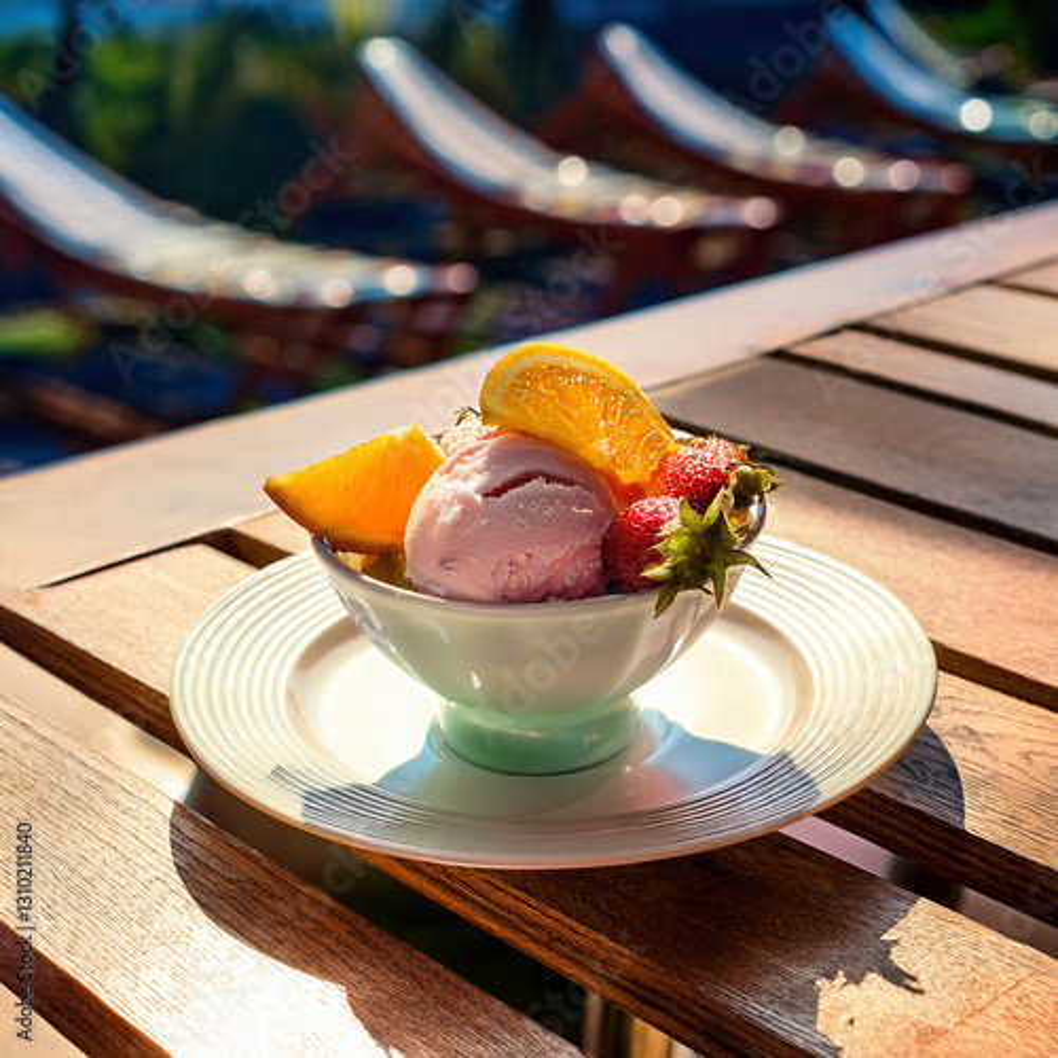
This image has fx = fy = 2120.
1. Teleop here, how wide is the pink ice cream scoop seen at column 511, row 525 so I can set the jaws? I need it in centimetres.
5.6
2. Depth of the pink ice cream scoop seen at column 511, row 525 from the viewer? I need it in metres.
0.560
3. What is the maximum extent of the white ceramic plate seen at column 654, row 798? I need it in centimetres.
19.5
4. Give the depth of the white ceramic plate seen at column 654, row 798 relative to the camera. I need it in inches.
20.9
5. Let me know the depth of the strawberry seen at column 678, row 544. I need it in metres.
0.517
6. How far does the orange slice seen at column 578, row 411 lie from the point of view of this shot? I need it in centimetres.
57.6
